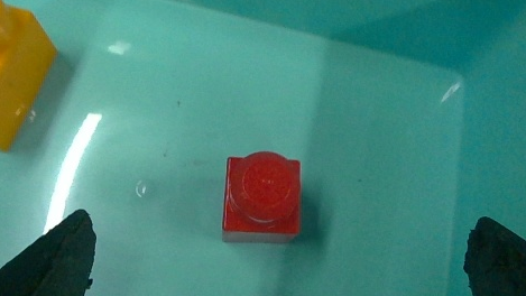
Prompt: Is the arm lined up on the red block at (261, 199), give or take 0.5 in?
[A] Yes [B] No
Response: [B]

Prompt: In the approach direction, what's the distance between the fingertips and the red block at (261, 199)?
[A] 1.9 in [B] 1.1 in [C] 3.5 in [D] 0.6 in
Response: [A]

